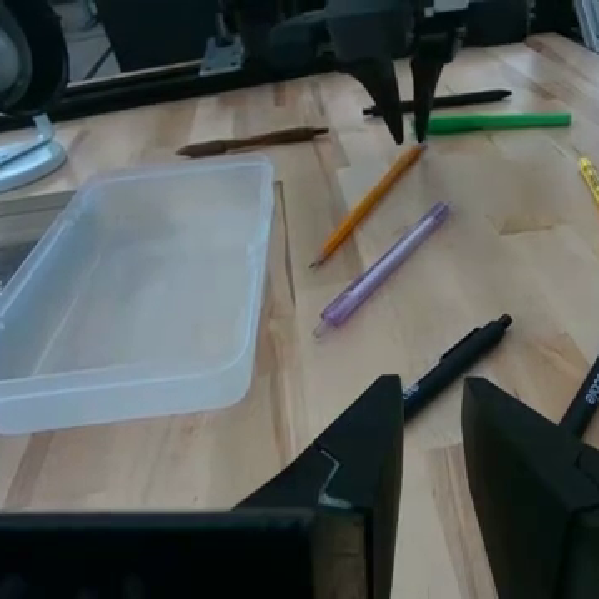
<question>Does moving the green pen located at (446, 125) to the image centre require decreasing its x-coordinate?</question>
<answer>yes</answer>
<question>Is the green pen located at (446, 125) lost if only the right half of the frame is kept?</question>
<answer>no</answer>
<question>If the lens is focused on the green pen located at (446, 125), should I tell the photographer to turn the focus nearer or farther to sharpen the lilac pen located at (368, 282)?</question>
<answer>nearer</answer>
